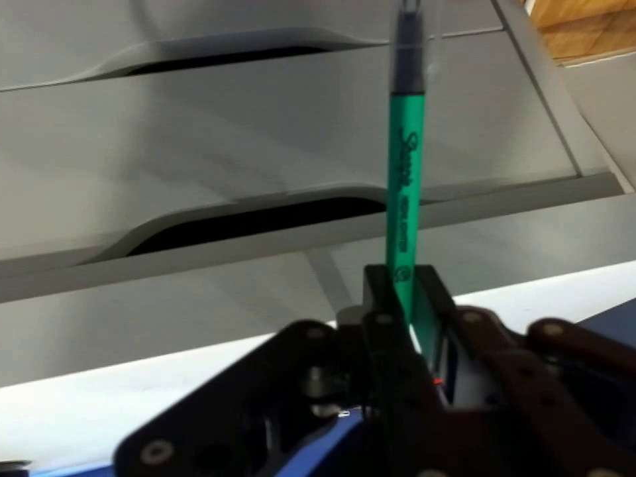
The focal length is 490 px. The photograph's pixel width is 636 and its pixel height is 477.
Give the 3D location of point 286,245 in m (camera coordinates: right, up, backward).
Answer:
(-0.014, -0.003, -0.210)

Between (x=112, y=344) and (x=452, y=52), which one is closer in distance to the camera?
(x=112, y=344)

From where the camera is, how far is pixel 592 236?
0.221 m

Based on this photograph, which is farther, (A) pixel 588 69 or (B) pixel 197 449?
(A) pixel 588 69

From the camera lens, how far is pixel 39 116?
0.231 m

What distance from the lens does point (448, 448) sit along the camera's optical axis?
0.075 meters

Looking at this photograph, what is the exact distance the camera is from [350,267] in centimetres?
20.3

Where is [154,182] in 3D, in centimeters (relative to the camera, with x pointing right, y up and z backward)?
(-7.5, 2.6, -22.4)

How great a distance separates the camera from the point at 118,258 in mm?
209

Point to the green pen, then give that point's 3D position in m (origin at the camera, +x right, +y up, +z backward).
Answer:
[406,178], at (0.028, 0.019, -0.152)

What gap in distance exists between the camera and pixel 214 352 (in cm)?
19.4

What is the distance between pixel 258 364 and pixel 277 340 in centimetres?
1.1

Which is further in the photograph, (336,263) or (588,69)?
(588,69)

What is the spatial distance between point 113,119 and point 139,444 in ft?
0.626

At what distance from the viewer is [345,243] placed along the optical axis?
0.208 m

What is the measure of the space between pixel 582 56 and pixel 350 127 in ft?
3.912

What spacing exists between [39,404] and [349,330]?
0.543ft

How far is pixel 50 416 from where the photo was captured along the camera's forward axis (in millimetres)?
249
